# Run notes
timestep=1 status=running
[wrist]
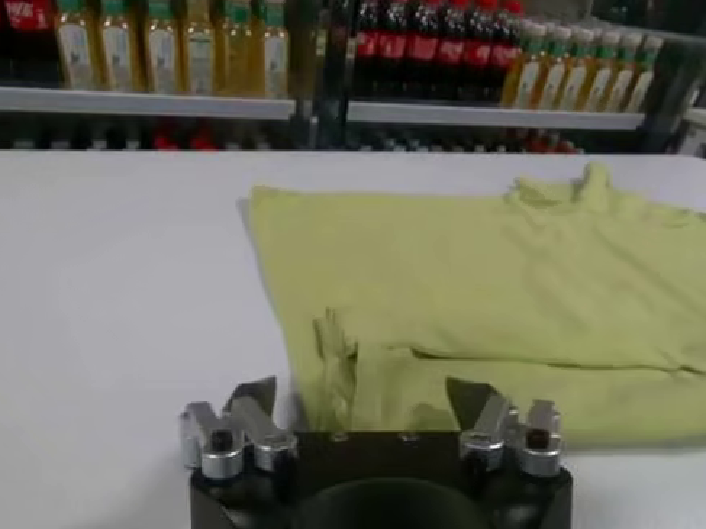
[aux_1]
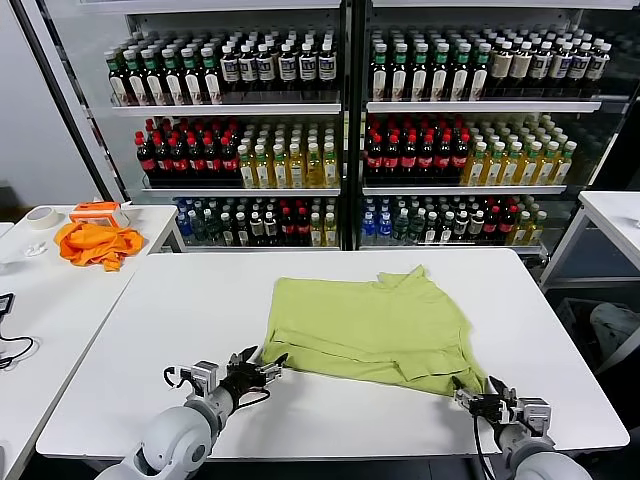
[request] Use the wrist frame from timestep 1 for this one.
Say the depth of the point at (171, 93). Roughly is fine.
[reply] 923 mm
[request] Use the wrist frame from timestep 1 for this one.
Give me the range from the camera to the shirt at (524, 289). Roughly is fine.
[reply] 357 mm
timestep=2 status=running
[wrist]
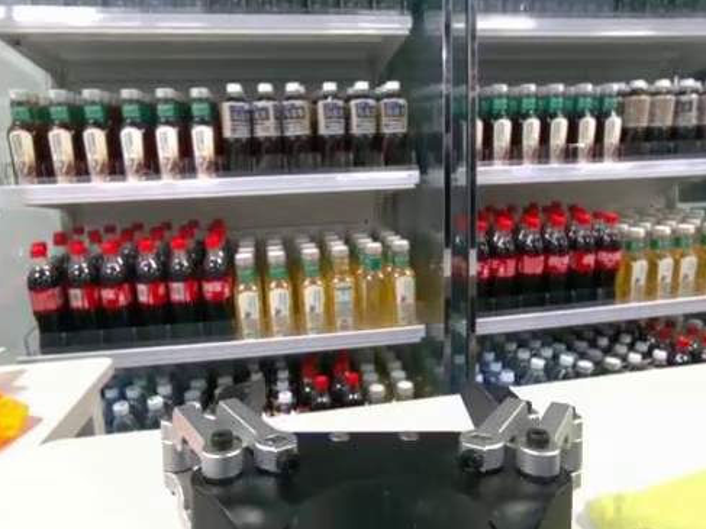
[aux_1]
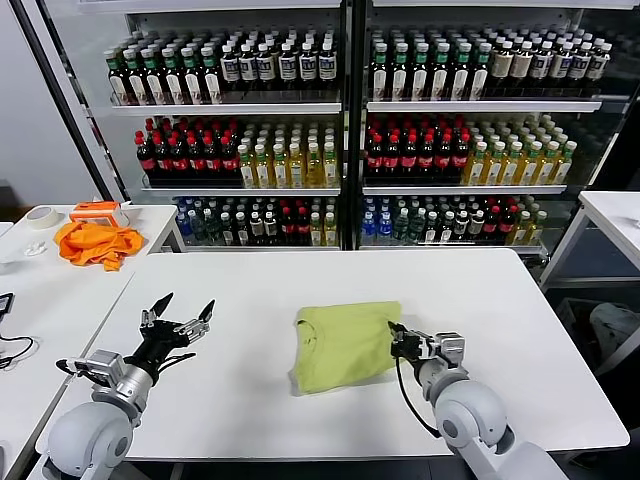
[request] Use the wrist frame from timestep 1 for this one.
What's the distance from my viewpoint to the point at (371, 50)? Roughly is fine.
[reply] 1019 mm
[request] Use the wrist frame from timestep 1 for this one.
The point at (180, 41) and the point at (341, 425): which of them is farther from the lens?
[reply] the point at (180, 41)
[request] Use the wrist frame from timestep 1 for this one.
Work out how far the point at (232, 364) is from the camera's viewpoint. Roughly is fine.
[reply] 252 mm
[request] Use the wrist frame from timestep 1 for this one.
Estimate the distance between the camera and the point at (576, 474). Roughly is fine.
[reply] 225 mm
